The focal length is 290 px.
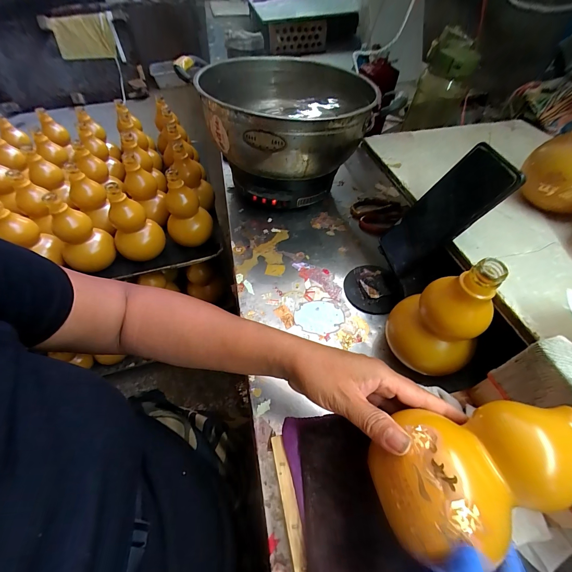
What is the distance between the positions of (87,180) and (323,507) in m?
0.72

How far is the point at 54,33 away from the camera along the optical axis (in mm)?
1939

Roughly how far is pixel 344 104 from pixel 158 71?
5.528ft

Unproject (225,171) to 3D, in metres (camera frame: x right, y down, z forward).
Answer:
(-0.137, -0.260, 0.657)

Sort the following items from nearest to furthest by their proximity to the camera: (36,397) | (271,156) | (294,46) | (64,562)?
(64,562) < (36,397) < (271,156) < (294,46)

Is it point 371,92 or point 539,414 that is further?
point 371,92

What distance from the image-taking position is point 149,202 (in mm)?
667

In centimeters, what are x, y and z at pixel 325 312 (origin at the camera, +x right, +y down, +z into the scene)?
(5.9, 3.9, 43.3)

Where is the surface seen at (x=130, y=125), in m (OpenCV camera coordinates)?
(-0.405, -0.418, 0.757)

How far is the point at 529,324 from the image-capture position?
0.28 meters

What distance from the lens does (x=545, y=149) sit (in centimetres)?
36.5

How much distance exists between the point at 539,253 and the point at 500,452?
243 millimetres

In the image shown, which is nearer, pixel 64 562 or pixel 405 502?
pixel 64 562

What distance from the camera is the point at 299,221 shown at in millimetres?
573

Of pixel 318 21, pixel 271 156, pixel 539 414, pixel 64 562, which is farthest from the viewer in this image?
pixel 318 21

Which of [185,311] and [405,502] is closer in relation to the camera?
[405,502]

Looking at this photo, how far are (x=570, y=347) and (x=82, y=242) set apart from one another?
0.75 m

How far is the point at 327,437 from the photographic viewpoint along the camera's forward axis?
10.89 inches

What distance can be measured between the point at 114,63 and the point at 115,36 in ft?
0.55

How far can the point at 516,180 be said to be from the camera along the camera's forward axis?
0.939 ft

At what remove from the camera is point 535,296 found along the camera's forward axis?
29.4 centimetres

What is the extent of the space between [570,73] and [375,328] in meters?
0.54

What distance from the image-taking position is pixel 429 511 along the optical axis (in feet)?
0.59
